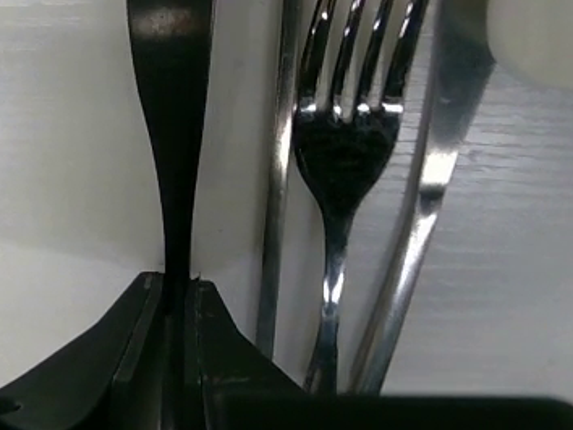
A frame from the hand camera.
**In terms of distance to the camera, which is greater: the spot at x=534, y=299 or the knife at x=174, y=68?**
The spot at x=534, y=299, it's more distant.

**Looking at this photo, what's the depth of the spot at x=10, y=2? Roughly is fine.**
Looks like 5 inches.

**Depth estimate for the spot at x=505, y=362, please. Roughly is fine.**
Its depth is about 7 inches.

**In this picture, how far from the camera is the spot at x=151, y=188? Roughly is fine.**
Its depth is about 6 inches.

